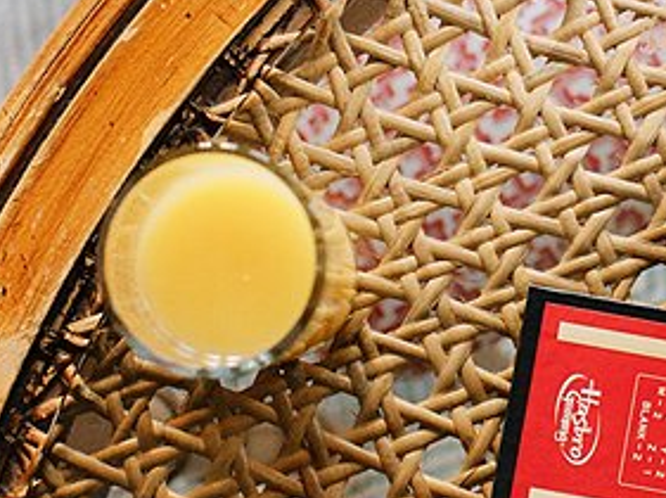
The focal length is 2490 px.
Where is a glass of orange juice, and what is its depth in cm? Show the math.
Position in the image: (223, 264)
Opposite edges: (103, 231), (351, 299)
Size in the image = sqrt((351 - 103)^2 + (299 - 231)^2) = 257 px
Real size ≈ 8.5 cm
Distance = focal length * real size / size in the image = 2490 * 8.5 / 257 = 82.4 cm
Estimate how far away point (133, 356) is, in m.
0.838
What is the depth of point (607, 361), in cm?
81.3
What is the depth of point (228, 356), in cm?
81.3
